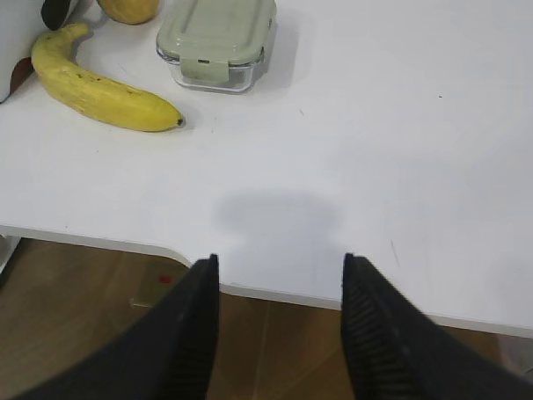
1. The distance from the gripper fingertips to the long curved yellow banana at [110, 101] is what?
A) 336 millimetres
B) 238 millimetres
A) 336 millimetres
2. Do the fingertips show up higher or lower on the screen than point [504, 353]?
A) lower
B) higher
B) higher
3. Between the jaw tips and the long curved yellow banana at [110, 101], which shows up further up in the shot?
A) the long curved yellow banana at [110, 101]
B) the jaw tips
A) the long curved yellow banana at [110, 101]
